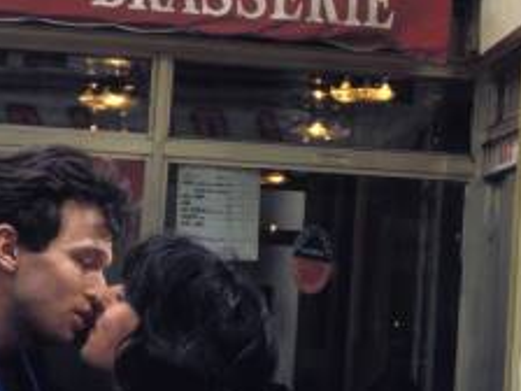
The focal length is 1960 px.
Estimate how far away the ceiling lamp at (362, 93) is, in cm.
782.8
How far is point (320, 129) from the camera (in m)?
7.793
